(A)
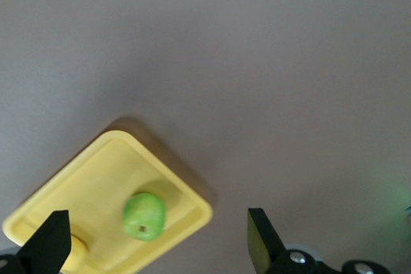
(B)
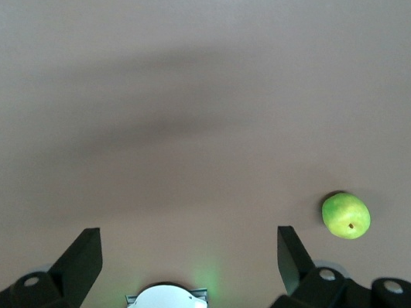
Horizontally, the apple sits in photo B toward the right.
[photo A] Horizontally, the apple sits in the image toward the left.
